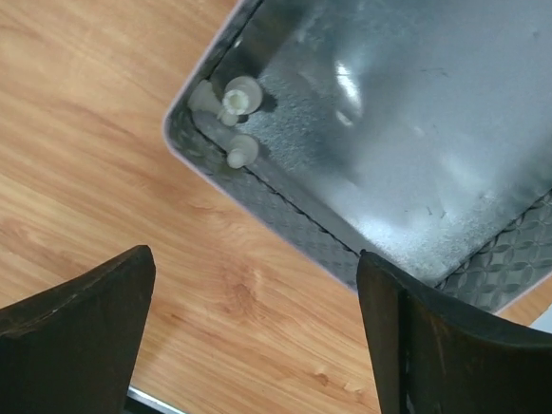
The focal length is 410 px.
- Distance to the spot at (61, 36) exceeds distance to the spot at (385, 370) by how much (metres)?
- 0.090 metres
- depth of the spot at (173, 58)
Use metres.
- 0.202 metres
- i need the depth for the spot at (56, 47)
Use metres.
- 0.204 metres
